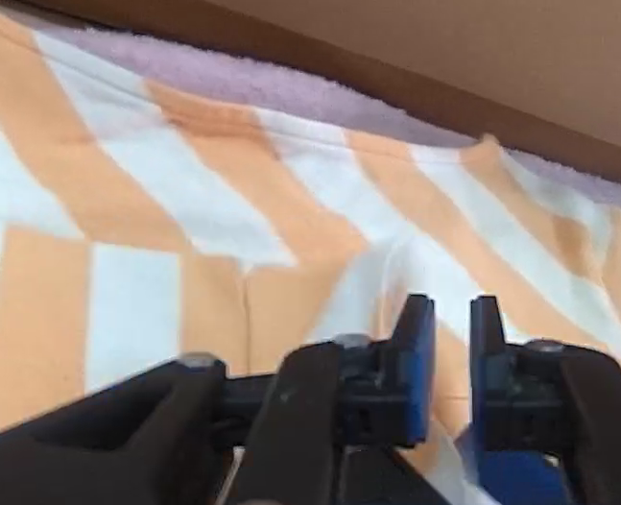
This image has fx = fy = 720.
From point (x=313, y=386), how far is point (x=1, y=146) in metres?
0.146
Estimate depth: point (x=313, y=386). Report lengths in metres.
0.095
Depth reading at point (x=217, y=373) in metres?
0.100
Guess how far point (x=35, y=108) is from the lens. Report lengths in metres.
0.208
is point (x=1, y=146) more distant from the lens than point (x=410, y=263)
No
Point (x=172, y=194): more than 0.1 meters from the lens or not?
Yes
What's the distance from my viewpoint to point (x=80, y=84) in metres?
0.218
